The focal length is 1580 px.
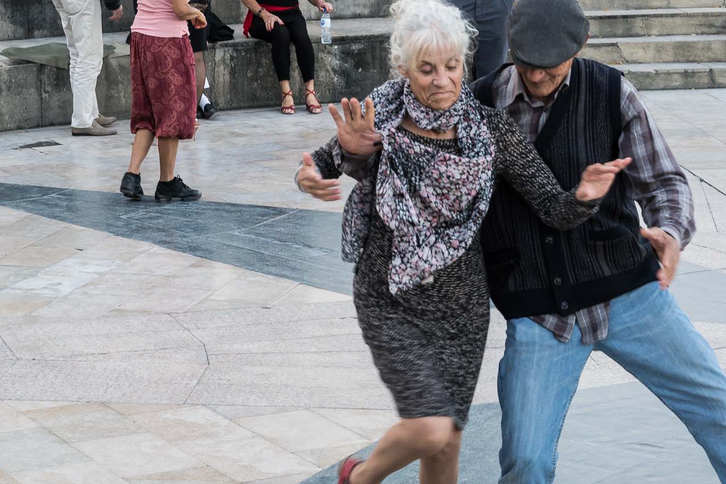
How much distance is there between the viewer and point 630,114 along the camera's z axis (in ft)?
12.5

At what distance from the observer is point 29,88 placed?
11200 millimetres

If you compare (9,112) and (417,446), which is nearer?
(417,446)

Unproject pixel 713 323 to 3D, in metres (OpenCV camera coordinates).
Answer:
(1.46, 0.34, 6.53)

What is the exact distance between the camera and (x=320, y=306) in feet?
22.6

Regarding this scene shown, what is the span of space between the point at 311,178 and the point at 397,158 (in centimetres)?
21

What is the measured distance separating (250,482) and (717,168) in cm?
525

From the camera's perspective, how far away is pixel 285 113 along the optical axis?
1169 centimetres

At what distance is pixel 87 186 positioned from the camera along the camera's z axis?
30.8ft

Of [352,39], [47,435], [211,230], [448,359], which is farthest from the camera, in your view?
[352,39]

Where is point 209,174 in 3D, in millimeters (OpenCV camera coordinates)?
(-930, -409, 9686)

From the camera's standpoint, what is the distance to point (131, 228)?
27.4 feet

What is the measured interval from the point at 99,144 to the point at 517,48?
7.26 m

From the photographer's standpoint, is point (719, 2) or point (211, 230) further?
point (719, 2)

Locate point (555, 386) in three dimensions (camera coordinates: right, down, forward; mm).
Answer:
(468, 351, 3826)

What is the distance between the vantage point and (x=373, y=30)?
12133mm

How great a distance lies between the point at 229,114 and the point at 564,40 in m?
8.33

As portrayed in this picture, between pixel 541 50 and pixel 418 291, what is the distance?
632 millimetres

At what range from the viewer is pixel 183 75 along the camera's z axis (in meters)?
8.88

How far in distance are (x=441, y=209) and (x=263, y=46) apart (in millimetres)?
8369

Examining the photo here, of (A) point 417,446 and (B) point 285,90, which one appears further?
(B) point 285,90

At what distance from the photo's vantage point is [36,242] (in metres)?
8.12

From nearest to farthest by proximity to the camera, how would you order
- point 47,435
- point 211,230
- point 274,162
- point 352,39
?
1. point 47,435
2. point 211,230
3. point 274,162
4. point 352,39
